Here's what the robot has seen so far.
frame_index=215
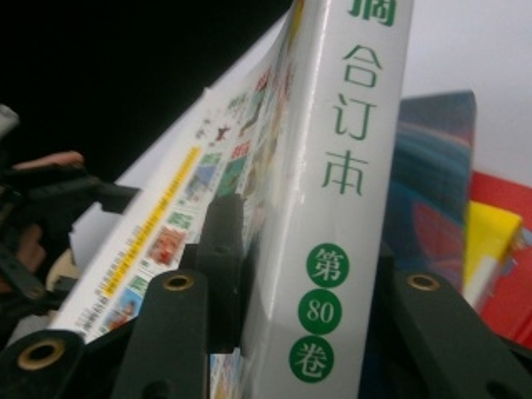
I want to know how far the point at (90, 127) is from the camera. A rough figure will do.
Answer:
80 cm
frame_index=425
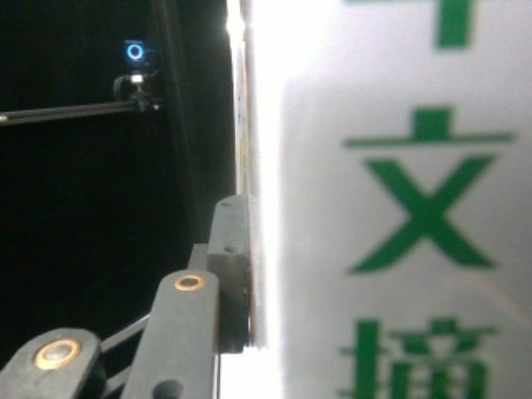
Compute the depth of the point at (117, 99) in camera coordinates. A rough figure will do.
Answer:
138 cm
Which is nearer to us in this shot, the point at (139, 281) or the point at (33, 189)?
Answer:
The point at (33, 189)
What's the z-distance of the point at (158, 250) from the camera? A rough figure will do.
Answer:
158 cm
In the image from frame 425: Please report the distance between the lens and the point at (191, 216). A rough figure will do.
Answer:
164 cm
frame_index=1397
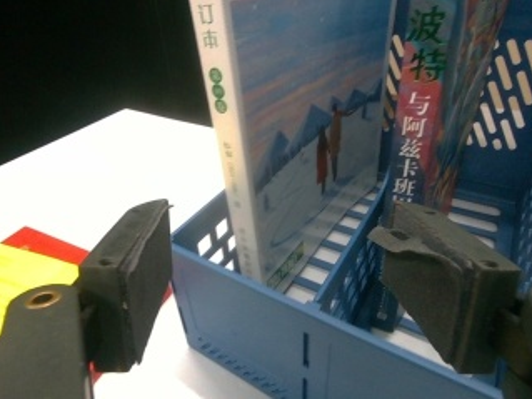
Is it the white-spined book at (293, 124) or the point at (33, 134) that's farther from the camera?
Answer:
The point at (33, 134)
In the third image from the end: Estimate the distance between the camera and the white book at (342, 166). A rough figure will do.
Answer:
7 cm
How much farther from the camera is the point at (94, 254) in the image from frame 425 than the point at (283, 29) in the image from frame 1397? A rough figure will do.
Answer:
115 cm
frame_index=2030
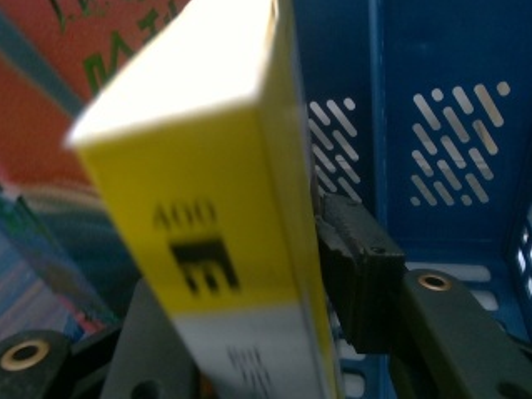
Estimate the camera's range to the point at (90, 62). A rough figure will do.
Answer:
8 cm
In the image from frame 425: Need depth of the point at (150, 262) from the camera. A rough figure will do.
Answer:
156 cm
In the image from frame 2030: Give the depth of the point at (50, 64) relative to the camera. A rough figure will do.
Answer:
7 cm
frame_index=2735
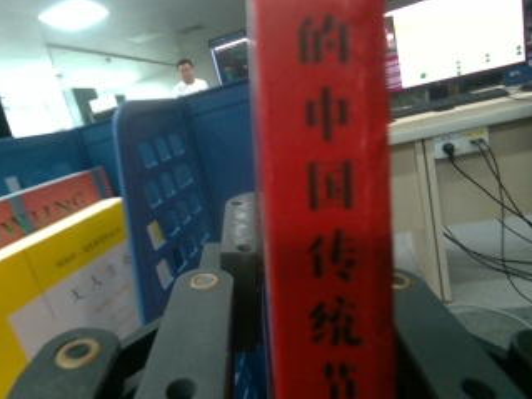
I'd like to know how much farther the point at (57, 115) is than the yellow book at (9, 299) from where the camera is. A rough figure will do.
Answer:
363 cm
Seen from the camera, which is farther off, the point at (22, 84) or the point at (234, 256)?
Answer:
The point at (22, 84)
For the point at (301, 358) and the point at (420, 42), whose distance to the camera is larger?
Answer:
The point at (420, 42)
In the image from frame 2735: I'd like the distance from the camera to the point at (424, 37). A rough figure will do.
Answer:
144 cm
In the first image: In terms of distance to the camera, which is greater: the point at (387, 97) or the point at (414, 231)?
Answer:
The point at (414, 231)
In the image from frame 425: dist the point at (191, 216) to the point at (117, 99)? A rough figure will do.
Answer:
58 cm
